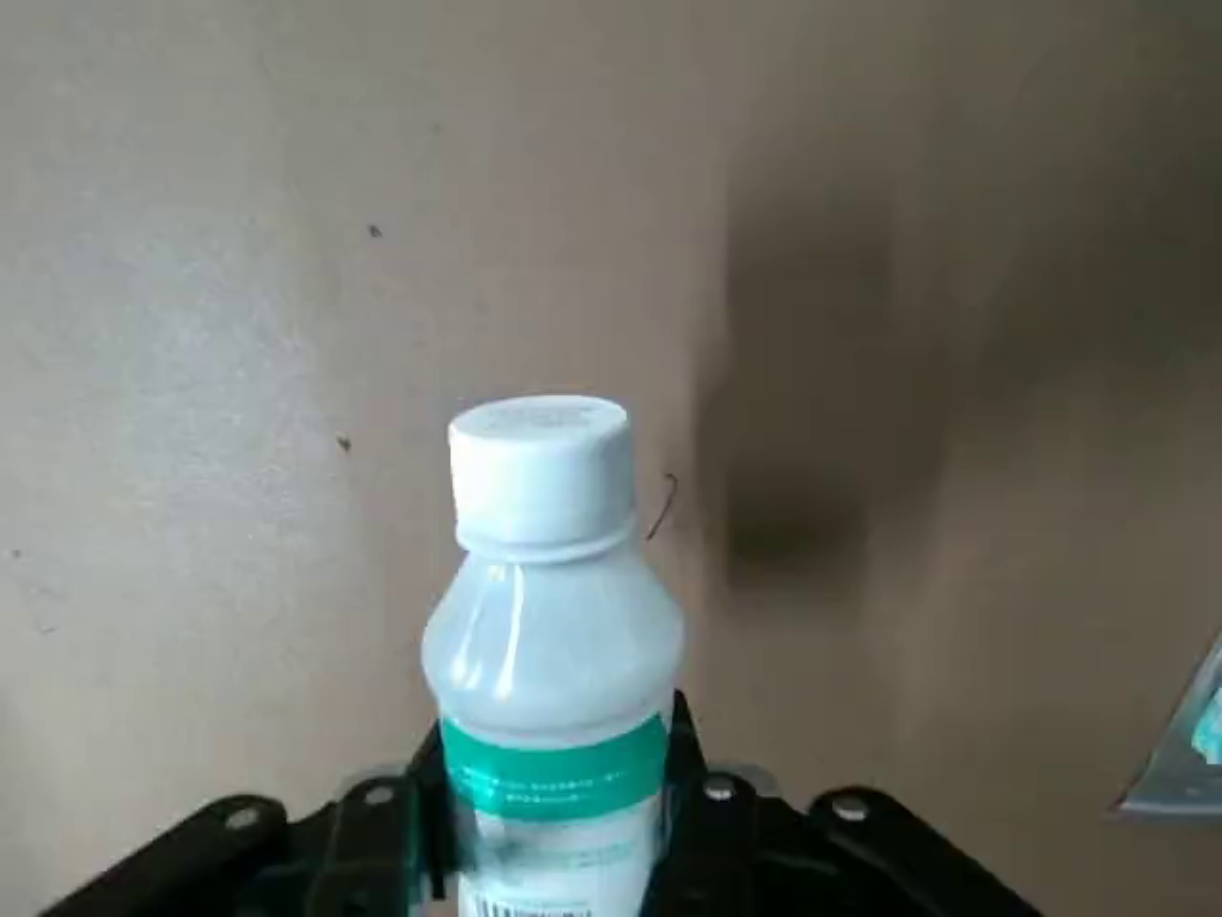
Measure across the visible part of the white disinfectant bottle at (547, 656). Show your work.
Real size ≈ 4.1 cm
Endpoints: (422, 656), (680, 656)
Size in pixels = 680 − 422 = 258 px
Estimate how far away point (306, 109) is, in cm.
15.9
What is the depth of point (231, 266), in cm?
17.5
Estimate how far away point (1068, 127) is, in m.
0.147
